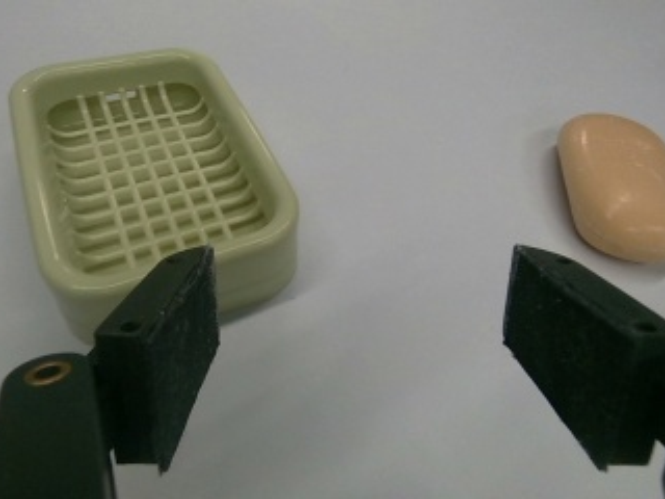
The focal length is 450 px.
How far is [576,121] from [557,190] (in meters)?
0.038

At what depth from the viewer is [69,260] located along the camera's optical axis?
132mm

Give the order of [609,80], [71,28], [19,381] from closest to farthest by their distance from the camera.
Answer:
[19,381]
[71,28]
[609,80]

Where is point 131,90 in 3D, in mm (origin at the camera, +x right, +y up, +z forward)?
(-91, 72, 199)

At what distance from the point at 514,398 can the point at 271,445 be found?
0.281 ft

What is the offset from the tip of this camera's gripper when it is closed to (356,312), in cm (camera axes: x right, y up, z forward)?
(0.3, -1.7, 5.7)

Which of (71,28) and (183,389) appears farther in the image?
(71,28)

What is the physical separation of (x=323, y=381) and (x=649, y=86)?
310 mm

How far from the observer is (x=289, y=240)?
0.154 meters

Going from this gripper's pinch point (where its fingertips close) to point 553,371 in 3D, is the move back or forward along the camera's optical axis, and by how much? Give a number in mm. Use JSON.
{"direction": "back", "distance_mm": 27}

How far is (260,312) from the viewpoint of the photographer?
0.538ft

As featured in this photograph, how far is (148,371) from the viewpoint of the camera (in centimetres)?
6.6

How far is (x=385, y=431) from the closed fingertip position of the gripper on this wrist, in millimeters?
63

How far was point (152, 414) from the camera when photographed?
0.067 m

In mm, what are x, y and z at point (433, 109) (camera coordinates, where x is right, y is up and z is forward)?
(57, 80, 258)

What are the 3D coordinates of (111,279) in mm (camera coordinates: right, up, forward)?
(-65, -9, 128)

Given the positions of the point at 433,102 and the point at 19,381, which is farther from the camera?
the point at 433,102

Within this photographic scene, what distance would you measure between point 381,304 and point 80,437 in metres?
0.131

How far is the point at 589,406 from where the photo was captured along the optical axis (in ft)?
0.252

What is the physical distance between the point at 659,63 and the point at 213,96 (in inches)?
12.91

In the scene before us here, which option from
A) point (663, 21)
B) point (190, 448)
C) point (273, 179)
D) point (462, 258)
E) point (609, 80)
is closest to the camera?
point (190, 448)

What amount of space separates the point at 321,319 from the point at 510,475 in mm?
79

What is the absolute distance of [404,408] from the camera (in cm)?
15.1

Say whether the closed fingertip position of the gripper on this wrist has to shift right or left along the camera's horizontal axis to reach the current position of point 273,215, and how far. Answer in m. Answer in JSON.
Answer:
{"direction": "left", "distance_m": 0.027}

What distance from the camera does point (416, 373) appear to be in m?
0.159

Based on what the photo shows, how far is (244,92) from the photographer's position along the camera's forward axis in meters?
0.242

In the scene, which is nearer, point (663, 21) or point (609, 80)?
point (609, 80)
